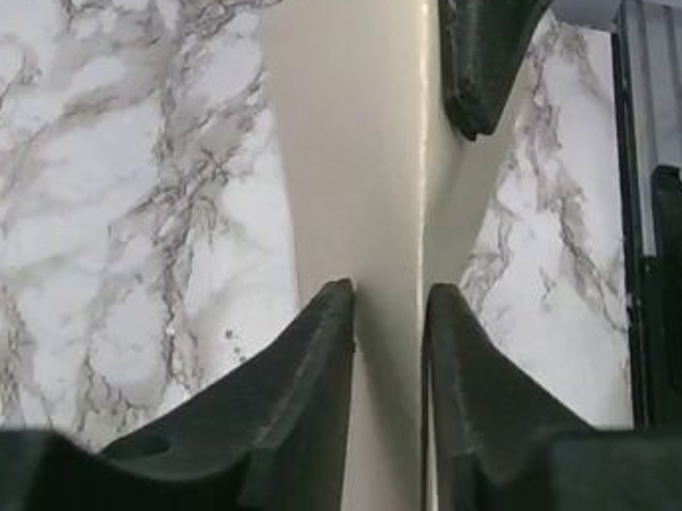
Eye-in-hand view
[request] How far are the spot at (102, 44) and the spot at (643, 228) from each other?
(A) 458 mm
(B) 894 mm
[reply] (A) 458 mm
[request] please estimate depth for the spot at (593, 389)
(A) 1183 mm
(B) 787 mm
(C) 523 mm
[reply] (C) 523 mm
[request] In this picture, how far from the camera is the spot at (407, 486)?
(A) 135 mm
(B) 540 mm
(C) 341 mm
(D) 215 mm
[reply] (A) 135 mm
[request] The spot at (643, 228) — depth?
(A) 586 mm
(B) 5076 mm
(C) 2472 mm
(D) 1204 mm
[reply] (A) 586 mm
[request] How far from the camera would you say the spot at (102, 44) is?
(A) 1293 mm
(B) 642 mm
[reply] (B) 642 mm
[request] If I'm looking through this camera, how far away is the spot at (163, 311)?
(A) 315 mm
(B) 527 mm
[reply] (B) 527 mm
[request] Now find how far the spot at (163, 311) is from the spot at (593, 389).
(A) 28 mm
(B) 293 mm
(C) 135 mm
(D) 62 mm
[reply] (B) 293 mm
